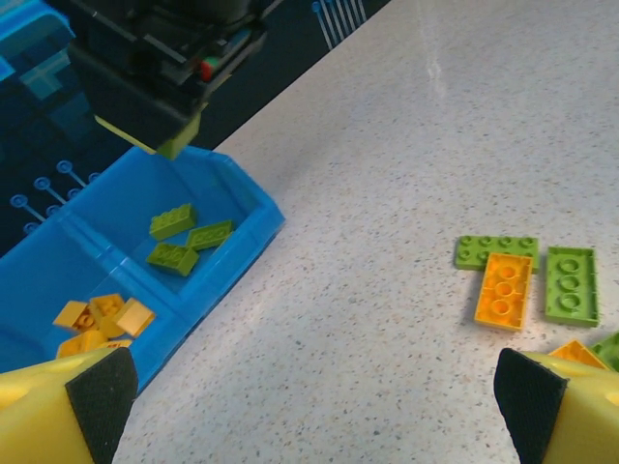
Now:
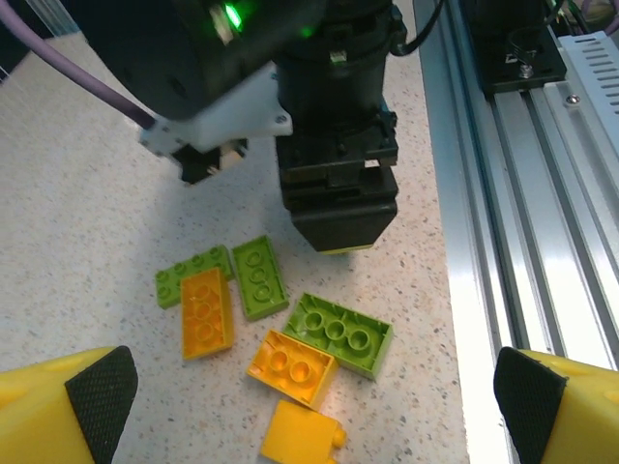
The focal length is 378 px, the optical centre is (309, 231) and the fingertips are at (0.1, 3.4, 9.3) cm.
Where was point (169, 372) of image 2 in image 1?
[448, 322]
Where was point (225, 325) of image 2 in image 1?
[524, 311]
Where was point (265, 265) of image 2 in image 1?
[582, 278]
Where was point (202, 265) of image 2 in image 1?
[510, 248]
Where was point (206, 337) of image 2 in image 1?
[502, 312]
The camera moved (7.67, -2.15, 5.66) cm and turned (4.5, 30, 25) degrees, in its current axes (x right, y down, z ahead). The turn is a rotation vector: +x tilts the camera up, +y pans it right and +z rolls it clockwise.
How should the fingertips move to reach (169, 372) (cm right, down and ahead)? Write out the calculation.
In image 1: (448, 322)
Lens distortion: small
Corrected for the turn = (448, 322) rotated by (-4.5, -30, -25) degrees = (281, 324)
Shift in x = 281 − 169 = 112 px
Pixels from centre = 281 − 309 = -28 px
Depth = (focal length × move right − pixels from centre × move ahead) ÷ shift = (378 × 7.67 − (-28) × 5.66) ÷ 112 = (2899.26 − (-158.48)) ÷ 112 = 3057.74 ÷ 112 = 27.3 cm
Right of the camera = (x − centre x) × depth ÷ focal length = (169 − 309) × 27.3 ÷ 378 = -10.1 cm
Down from the camera = (y − centre y) × depth ÷ focal length = (372 − 231) × 27.3 ÷ 378 = 10.2 cm
From the fingertips = (right, down, depth) − fingertips = (-10.1, 10.2, 27.3) − (0.1, 3.4, 9.3) = (-10.2, 6.8, 18.0) cm
Would the fingertips close on that exact spot? no
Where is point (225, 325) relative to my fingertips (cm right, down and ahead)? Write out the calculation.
In image 1: (524, 311)
Lens distortion: small
Corrected for the turn = (524, 311) rotated by (-4.5, -30, -25) degrees = (330, 282)
Shift in x = 330 − 225 = 105 px
Pixels from centre = 330 − 309 = 21 px
Depth = (focal length × move right − pixels from centre × move ahead) ÷ shift = (378 × 7.67 − 21 × 5.66) ÷ 105 = (2899.26 − 118.86) ÷ 105 = 2780.4 ÷ 105 = 26.5 cm
Right of the camera = (x − centre x) × depth ÷ focal length = (225 − 309) × 26.5 ÷ 378 = -5.9 cm
Down from the camera = (y − centre y) × depth ÷ focal length = (325 − 231) × 26.5 ÷ 378 = 6.6 cm
From the fingertips = (right, down, depth) − fingertips = (-5.9, 6.6, 26.5) − (0.1, 3.4, 9.3) = (-6.0, 3.2, 17.2) cm
Would the fingertips close on that exact spot? no
